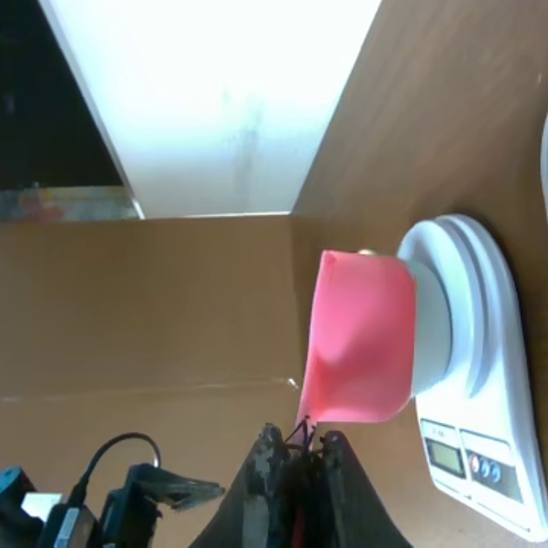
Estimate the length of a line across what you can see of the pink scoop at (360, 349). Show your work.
True size ≈ 3.7 cm
Opposite edges: (352, 421), (372, 256)
Size in the image = √((372 - 352)² + (421 - 256)²) = 166 px
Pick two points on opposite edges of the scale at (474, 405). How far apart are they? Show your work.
True size ≈ 21.6 cm
Opposite edges: (445, 217), (493, 519)
Size in the image = √((493 - 445)² + (519 - 217)²) = 306 px
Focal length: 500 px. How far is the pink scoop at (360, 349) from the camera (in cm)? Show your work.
Depth = focal length × true size / size in the image = 500 × 3.7 / 166 = 11.1 cm
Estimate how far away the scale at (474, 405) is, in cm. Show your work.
Depth = focal length × true size / size in the image = 500 × 21.6 / 306 = 35.3 cm
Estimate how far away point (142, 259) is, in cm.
117.5
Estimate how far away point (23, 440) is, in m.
1.048
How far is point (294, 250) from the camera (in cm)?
123.5
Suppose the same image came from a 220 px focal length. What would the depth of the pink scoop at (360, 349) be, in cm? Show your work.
Depth = focal length × true size / size in the image = 220 × 3.7 / 166 = 4.9 cm
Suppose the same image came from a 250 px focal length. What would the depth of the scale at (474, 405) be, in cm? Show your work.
Depth = focal length × true size / size in the image = 250 × 21.6 / 306 = 17.6 cm
